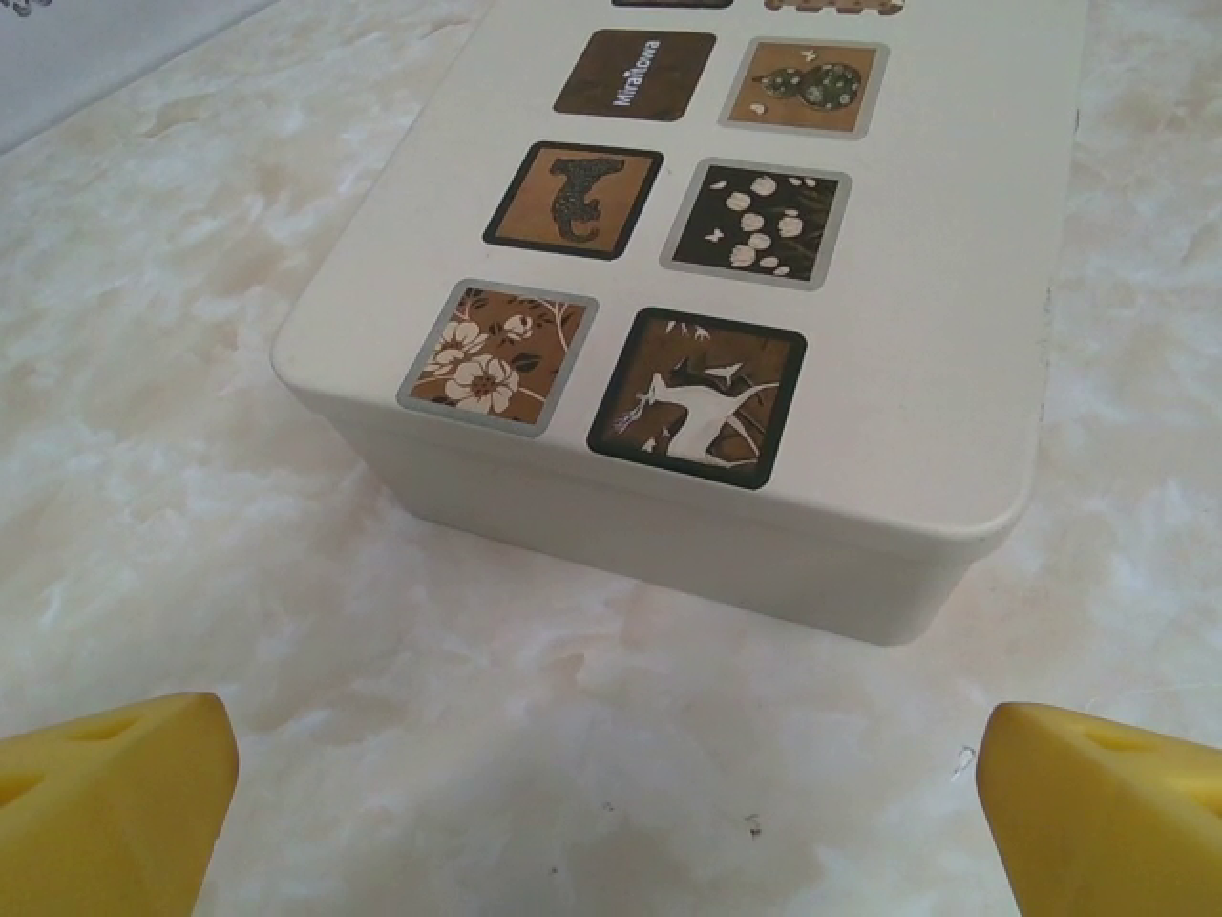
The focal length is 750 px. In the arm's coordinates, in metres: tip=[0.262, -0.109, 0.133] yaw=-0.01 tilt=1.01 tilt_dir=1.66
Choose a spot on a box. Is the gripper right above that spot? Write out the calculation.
Box: pixel (764, 287)
Where the gripper would land: (679, 834)
Error right in the image ≈ 0.032 m
Error up in the image ≈ 0.104 m
Image right, in the arm's axes = (cos(yaw), sin(yaw)) = (cos(-0.01), sin(-0.01)) = (1.000, -0.010)
Image up, in the arm's axes = (-sin(yaw), cos(yaw)) = (0.010, 1.000)
Move = error right · image right + error up · image up = 0.032 · (1.000, -0.010) + 0.104 · (0.010, 1.000) = (0.033, 0.104) m
Target = tip + move = (0.262, -0.109) + (0.033, 0.104) = (0.295, -0.005) m
Distance to move = √(0.033² + 0.104²) = 0.109 m
Lined up (within 0.02 m)? 0.109 ≥ 0.02, so no
